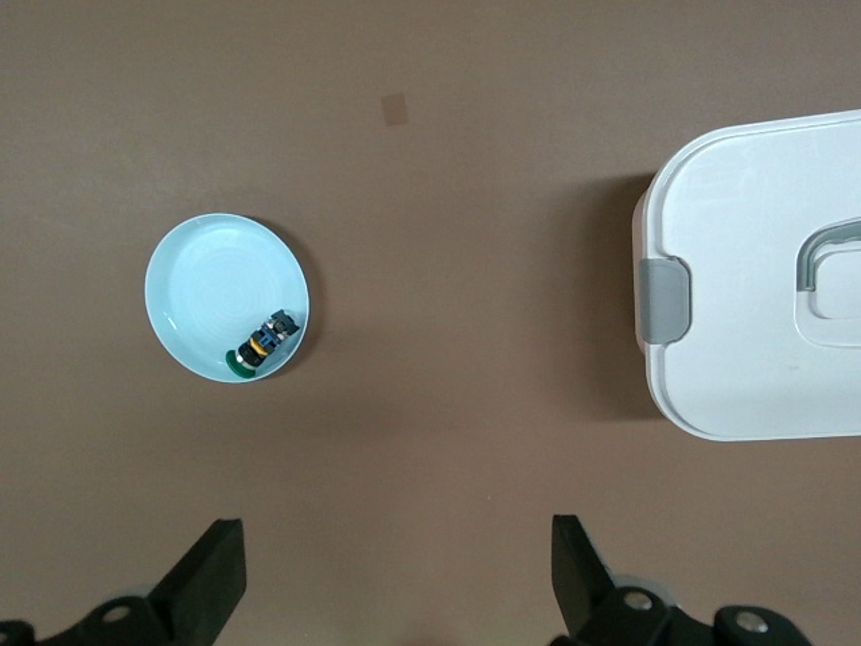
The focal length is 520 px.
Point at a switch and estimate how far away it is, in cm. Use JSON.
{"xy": [264, 339], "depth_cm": 54.4}
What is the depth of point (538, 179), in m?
0.526
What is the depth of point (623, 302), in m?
0.542
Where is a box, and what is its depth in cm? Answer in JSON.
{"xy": [754, 337], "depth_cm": 38.7}
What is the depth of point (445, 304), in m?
0.559
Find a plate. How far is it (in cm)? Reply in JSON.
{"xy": [202, 283], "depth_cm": 57.7}
